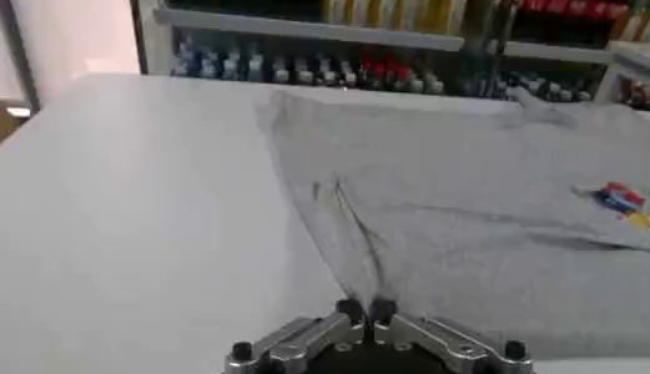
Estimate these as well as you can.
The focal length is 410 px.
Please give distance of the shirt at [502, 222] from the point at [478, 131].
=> Roughly 18.9 centimetres
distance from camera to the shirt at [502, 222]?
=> Roughly 31.3 centimetres
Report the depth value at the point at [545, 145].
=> Roughly 45.8 centimetres
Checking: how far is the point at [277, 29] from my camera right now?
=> Roughly 117.5 centimetres
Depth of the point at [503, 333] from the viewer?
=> Roughly 21.2 centimetres
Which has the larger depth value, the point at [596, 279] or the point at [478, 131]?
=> The point at [478, 131]
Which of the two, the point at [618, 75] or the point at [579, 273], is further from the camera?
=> The point at [618, 75]
